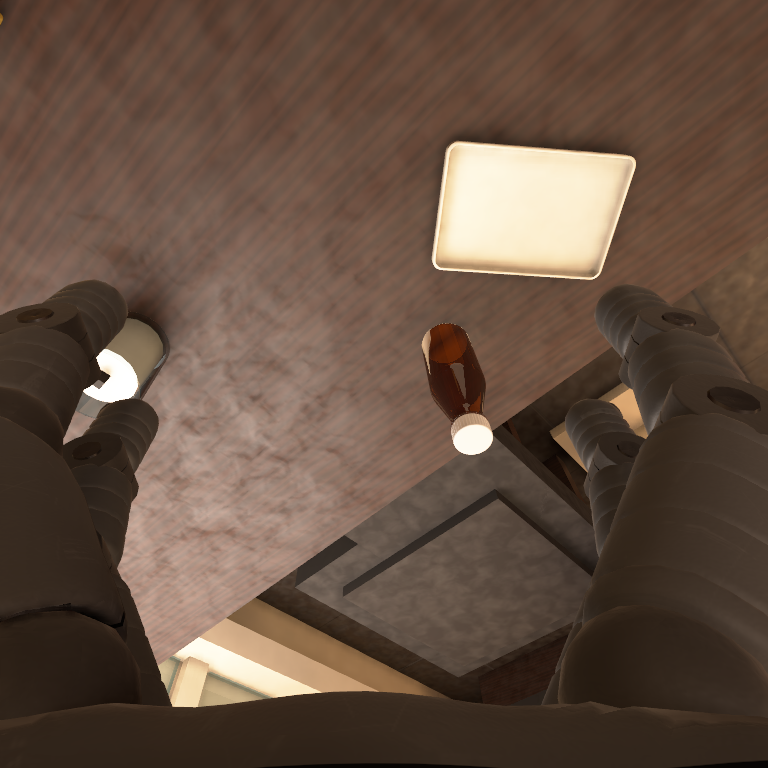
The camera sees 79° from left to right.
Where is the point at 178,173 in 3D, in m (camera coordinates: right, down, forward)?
(-0.197, -0.201, 0.447)

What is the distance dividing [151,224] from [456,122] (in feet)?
1.032

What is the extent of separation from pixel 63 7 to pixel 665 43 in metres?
0.503

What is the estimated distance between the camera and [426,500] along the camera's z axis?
1070 millimetres

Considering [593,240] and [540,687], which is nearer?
[593,240]

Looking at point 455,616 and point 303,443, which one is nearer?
point 303,443

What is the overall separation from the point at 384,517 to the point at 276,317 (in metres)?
0.699

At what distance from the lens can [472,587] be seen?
1200 millimetres

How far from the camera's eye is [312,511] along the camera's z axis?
0.697 m

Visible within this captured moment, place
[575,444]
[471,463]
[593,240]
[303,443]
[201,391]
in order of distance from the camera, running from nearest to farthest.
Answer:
1. [575,444]
2. [593,240]
3. [201,391]
4. [303,443]
5. [471,463]

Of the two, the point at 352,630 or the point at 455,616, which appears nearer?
the point at 455,616

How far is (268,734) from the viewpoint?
32mm

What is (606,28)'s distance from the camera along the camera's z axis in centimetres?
39.5

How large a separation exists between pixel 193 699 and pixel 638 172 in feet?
6.196

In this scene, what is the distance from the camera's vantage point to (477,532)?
108.8 centimetres

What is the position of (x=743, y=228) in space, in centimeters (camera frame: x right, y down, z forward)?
(37.6, -16.2, 48.8)

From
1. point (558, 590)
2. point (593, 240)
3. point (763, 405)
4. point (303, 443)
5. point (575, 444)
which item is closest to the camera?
point (763, 405)

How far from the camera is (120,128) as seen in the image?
1.397ft

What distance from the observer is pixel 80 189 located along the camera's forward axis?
452 millimetres

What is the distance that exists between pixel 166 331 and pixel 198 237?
4.76 inches

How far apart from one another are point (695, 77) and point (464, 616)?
4.081ft

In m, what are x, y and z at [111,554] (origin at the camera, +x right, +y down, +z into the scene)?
(-0.059, 0.037, 0.101)

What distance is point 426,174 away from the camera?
45.3 cm
